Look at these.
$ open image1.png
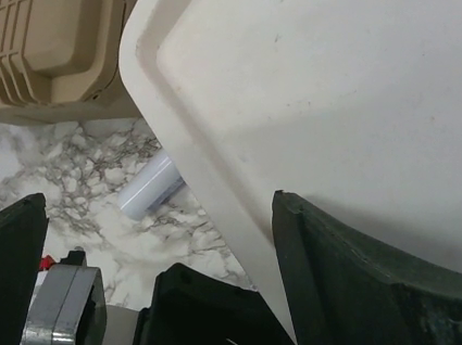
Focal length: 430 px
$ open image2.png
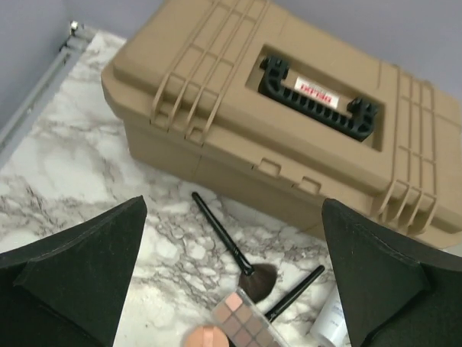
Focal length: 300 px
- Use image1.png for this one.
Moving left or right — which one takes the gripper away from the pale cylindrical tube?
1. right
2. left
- 1
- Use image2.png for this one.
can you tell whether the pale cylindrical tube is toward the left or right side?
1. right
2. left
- 1
